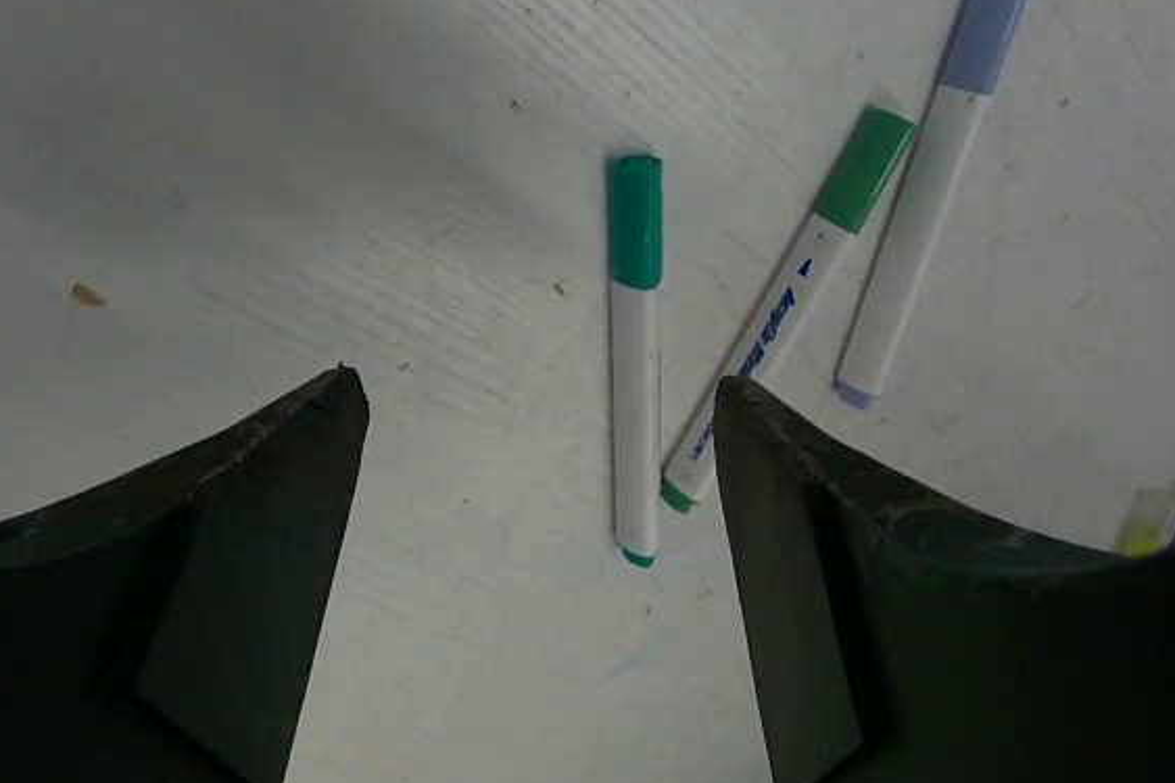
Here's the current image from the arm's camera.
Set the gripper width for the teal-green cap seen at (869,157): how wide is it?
1.3 centimeters
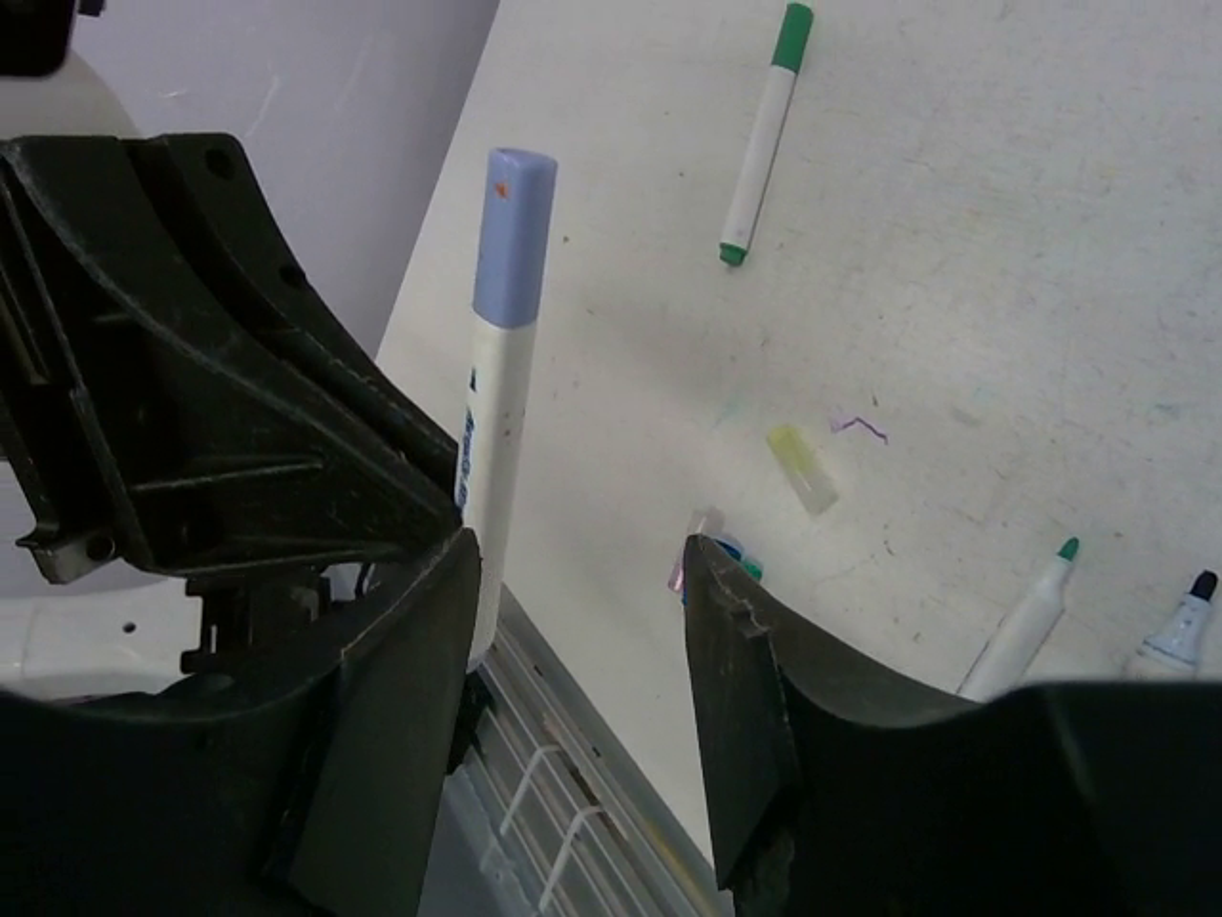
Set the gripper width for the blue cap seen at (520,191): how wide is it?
1.2 centimeters
